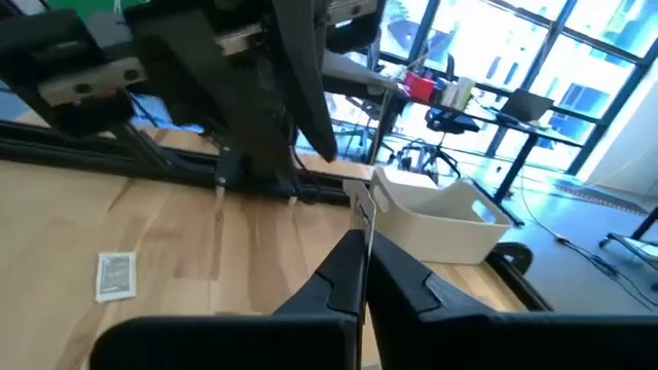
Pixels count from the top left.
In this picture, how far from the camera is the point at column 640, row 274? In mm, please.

about 2790 millimetres

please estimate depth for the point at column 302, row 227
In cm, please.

about 47.2 centimetres

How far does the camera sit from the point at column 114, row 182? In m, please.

about 0.436 metres

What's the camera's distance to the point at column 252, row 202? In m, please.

about 0.489 metres

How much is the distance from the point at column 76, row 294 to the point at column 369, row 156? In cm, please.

about 267.5 centimetres

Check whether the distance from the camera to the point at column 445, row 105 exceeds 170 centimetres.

yes

